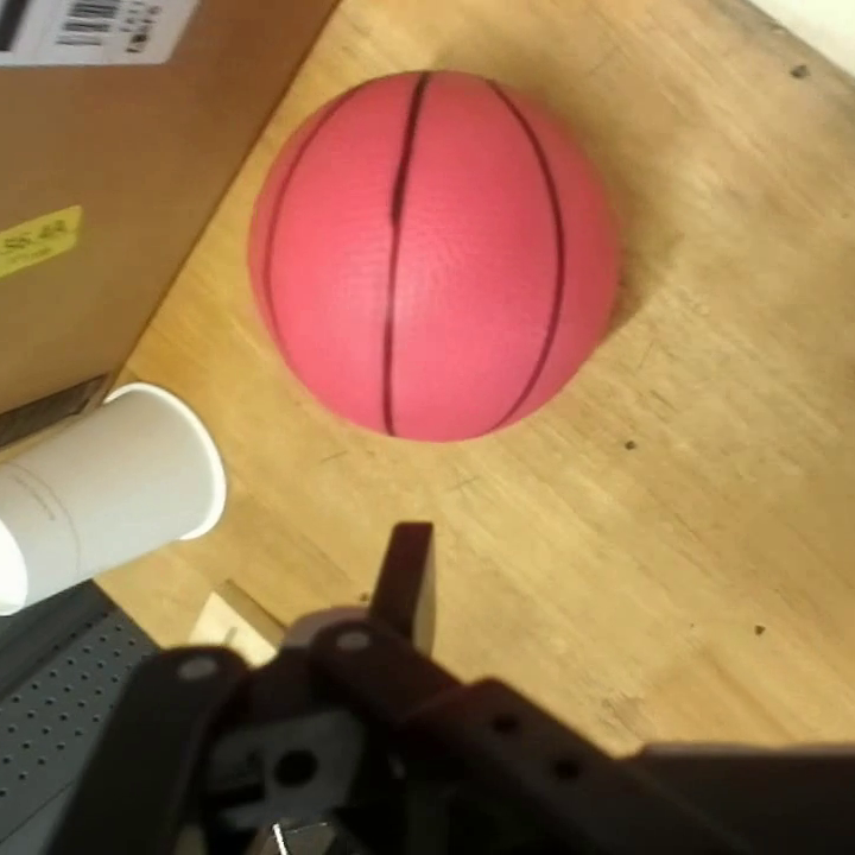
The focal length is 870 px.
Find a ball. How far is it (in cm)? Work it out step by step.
Pixel: (437, 261)
Endpoints: (302, 126), (562, 386)
Apparent size = √((562 - 302)² + (386 - 126)²) = 368 px
Real size ≈ 10.8 cm
Depth = focal length × real size / apparent size = 870 × 10.8 / 368 = 25.5 cm
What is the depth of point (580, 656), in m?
0.397
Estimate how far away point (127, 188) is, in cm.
32.3
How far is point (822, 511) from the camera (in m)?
0.325
